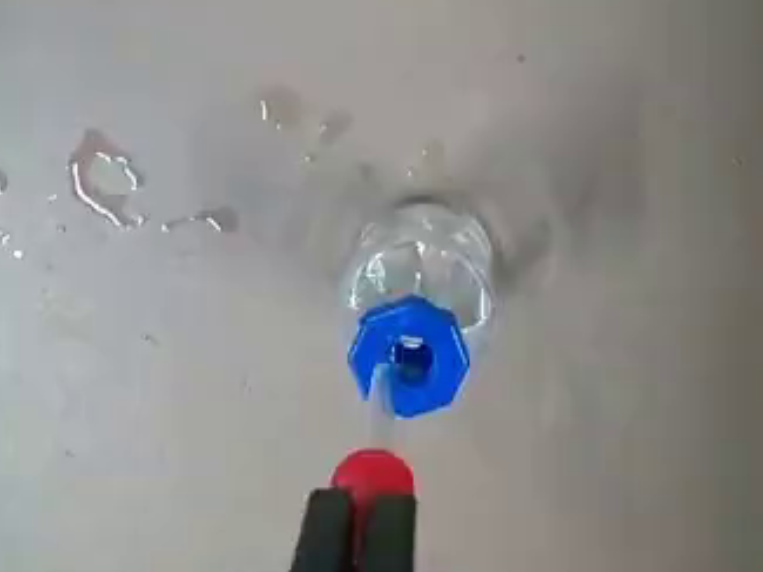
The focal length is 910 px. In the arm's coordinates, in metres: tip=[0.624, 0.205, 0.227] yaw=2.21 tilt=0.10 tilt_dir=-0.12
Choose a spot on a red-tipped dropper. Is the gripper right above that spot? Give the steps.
Red-tipped dropper: pixel (372, 472)
Going straight down, the gripper lands at: (415, 329)
Offset right in the image ≈ 0.001 m
Offset up in the image ≈ 0.008 m, ignoring height (the point only appears below the landing spot because of the viewpoint)
Image right, in the arm's axes = (cos(yaw), sin(yaw)) = (cos(2.21), sin(2.21)) = (-0.597, 0.803)
Image up, in the arm's axes = (-sin(yaw), cos(yaw)) = (-0.803, -0.597)
Move = offset right · image right + offset up · image up = 0.001 · (-0.597, 0.803) + 0.008 · (-0.803, -0.597) = (-0.007, -0.004) m
Goal = tip + move = (0.624, 0.205) + (-0.007, -0.004) = (0.617, 0.201) m
Distance to move = √((-0.007)² + (-0.004)²) = 0.008 m
Lined up (within 0.02 m)? 0.008 < 0.02, so yes
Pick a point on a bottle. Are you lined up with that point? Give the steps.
Bottle: pixel (419, 282)
Going straight down, the gripper lands at: (415, 329)
Offset right in the image ≈ 0.000 m
Offset up in the image ≈ 0.008 m
Image right, in the arm's axes = (cos(yaw), sin(yaw)) = (cos(2.21), sin(2.21)) = (-0.597, 0.803)
Image up, in the arm's axes = (-sin(yaw), cos(yaw)) = (-0.803, -0.597)
Move = offset right · image right + offset up · image up = 0.000 · (-0.597, 0.803) + 0.008 · (-0.803, -0.597) = (-0.006, -0.005) m
Goal = tip + move = (0.624, 0.205) + (-0.006, -0.005) = (0.618, 0.200) m
Distance to move = √((-0.006)² + (-0.005)²) = 0.008 m
Lined up (within 0.02 m)? 0.008 < 0.02, so yes
